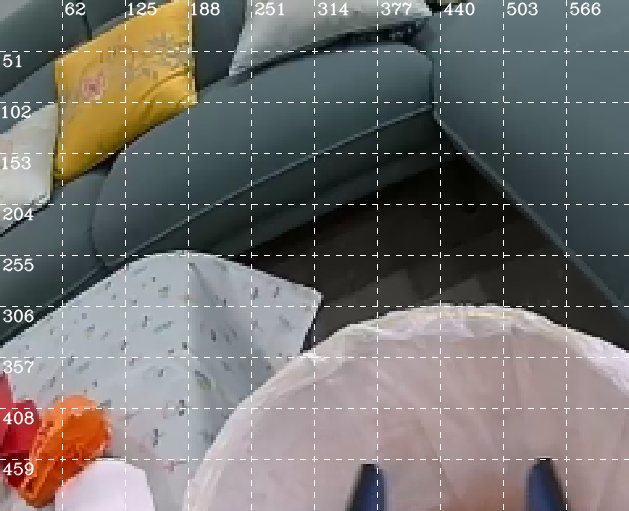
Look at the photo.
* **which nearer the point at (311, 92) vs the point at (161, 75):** point at (311, 92)
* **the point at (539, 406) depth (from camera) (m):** 0.301
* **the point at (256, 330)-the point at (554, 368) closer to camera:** point at (554, 368)
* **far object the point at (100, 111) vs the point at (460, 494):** point at (100, 111)
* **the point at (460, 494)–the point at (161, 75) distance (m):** 1.089
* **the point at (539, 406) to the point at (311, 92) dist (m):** 0.801
